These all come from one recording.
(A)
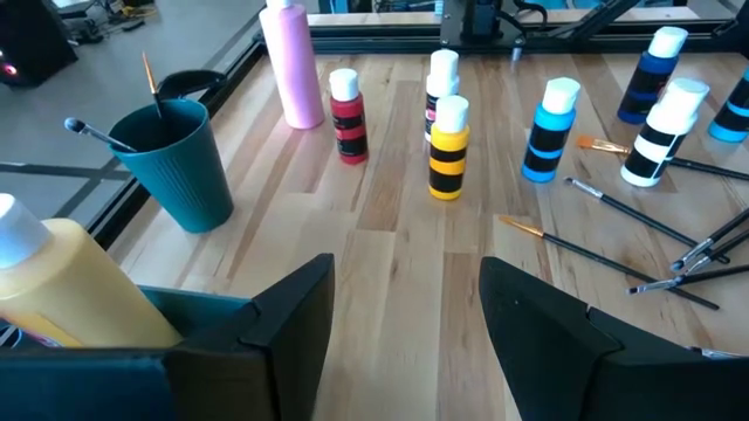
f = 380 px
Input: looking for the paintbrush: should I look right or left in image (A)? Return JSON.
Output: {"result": "right"}
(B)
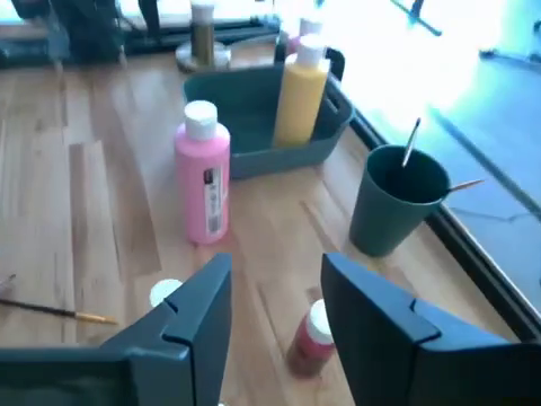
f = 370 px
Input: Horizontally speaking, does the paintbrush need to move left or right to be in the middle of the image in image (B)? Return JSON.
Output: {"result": "right"}
